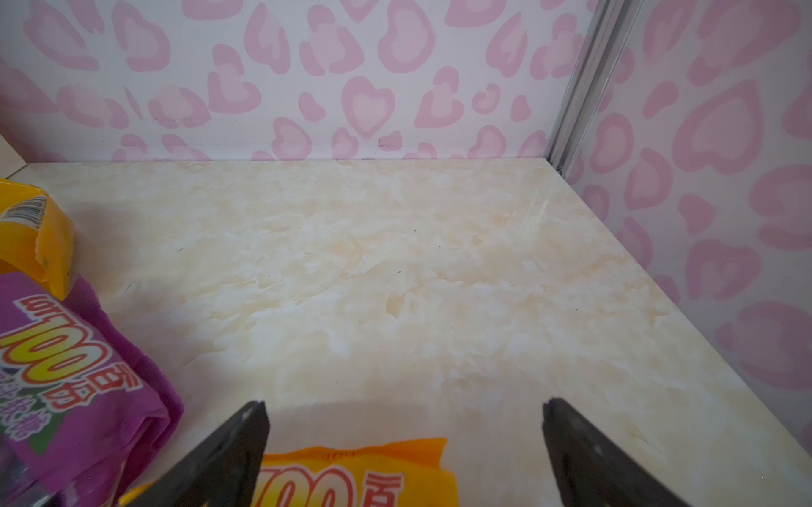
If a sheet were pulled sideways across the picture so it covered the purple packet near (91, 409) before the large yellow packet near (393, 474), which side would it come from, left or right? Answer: left
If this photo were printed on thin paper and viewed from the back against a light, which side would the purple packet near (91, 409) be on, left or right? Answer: right
